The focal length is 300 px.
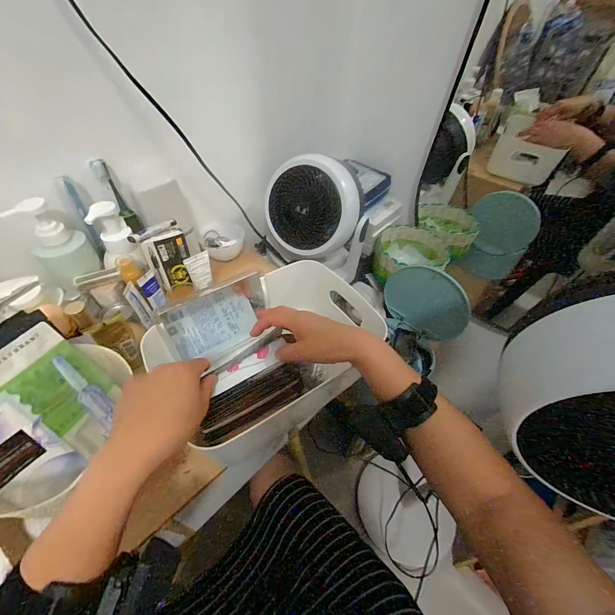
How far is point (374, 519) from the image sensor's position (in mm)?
936

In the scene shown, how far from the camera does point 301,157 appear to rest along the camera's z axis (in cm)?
59.1

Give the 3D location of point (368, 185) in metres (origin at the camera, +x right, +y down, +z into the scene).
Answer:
(0.153, -0.307, 0.745)

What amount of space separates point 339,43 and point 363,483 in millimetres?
1223

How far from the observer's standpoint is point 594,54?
1.278m

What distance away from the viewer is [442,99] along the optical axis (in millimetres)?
609

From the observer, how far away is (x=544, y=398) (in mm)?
474

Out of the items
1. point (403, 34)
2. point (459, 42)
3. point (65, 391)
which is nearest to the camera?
point (65, 391)

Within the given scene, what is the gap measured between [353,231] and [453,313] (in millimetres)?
260

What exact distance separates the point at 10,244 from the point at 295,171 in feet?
1.531

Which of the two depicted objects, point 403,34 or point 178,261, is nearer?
point 178,261

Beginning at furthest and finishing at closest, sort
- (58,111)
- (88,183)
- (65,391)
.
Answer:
(88,183) → (58,111) → (65,391)

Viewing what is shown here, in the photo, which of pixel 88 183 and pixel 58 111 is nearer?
pixel 58 111

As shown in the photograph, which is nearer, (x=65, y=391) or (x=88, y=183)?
(x=65, y=391)

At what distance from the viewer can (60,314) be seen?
39.9cm

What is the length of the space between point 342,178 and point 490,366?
454mm

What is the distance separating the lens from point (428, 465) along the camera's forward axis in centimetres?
34.4

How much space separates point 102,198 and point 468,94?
131.3cm

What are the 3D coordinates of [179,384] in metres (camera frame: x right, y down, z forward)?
(-0.124, 0.074, 0.288)

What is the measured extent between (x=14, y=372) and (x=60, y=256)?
0.678 ft

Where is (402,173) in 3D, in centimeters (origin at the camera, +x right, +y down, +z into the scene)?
(24.1, -33.7, 74.9)

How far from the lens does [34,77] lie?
1.199 feet

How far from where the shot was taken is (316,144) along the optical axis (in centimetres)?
83.2
